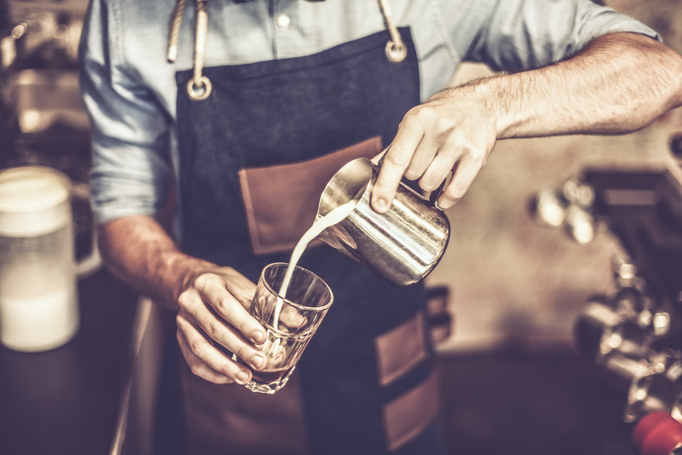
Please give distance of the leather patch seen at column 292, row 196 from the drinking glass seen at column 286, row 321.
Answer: They're about 0.154 meters apart.
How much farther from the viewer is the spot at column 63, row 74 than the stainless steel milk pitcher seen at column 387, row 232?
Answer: The spot at column 63, row 74 is 0.374 meters farther back.
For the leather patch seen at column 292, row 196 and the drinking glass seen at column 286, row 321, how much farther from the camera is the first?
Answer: Roughly 0.123 meters.
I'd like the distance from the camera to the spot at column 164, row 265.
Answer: 0.585 meters, roughly.
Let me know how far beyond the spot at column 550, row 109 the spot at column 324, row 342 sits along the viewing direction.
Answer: By about 0.136 meters.
